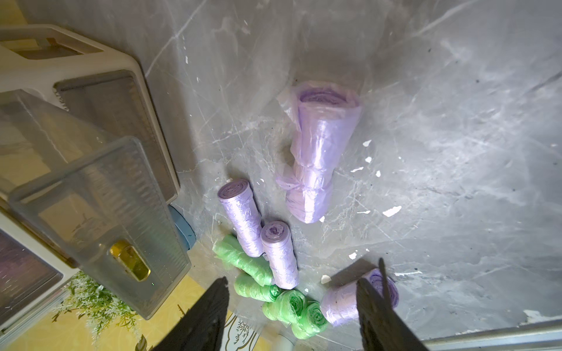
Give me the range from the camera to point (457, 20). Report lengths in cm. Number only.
9.5

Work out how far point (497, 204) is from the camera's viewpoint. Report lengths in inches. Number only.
5.1

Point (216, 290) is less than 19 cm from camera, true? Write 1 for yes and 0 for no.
1

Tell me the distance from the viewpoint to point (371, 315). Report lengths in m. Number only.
0.075

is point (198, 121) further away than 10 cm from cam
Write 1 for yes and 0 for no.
1

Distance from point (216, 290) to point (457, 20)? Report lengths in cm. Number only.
16.2

